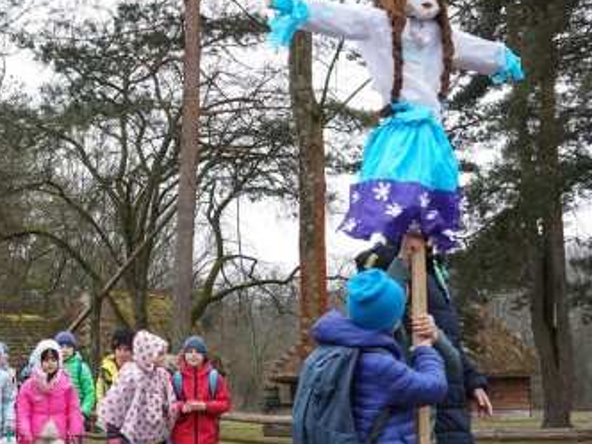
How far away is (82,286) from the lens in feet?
96.4

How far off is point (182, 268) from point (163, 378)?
22.4 feet

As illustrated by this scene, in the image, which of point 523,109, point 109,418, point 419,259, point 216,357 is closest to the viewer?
point 419,259

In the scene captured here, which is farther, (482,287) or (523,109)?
(482,287)

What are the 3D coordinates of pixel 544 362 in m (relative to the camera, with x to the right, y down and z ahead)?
(6.45, 3.74, 25.43)

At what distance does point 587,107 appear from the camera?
68.6ft

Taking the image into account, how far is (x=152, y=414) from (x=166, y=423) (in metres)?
0.17

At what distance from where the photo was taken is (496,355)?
45286mm

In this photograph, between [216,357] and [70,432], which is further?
[216,357]

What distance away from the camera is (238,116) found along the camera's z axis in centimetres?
2059

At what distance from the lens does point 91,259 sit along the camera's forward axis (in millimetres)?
29561

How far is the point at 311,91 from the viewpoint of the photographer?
13.8 metres

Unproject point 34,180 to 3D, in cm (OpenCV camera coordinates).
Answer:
(-626, -99, 2203)

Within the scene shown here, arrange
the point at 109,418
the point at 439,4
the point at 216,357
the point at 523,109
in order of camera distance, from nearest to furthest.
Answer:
the point at 439,4
the point at 109,418
the point at 523,109
the point at 216,357

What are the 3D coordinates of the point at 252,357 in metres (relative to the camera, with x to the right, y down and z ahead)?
(-2.15, 6.56, 45.06)

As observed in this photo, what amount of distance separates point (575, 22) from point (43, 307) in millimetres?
16678

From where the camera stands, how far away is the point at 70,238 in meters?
28.3

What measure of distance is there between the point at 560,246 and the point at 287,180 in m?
8.21

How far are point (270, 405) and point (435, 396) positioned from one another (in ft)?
128

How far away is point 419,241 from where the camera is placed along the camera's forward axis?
16.5ft

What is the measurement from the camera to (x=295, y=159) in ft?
67.9

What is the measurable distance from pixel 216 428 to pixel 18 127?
12.6 meters

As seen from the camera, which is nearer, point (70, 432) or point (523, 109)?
point (70, 432)
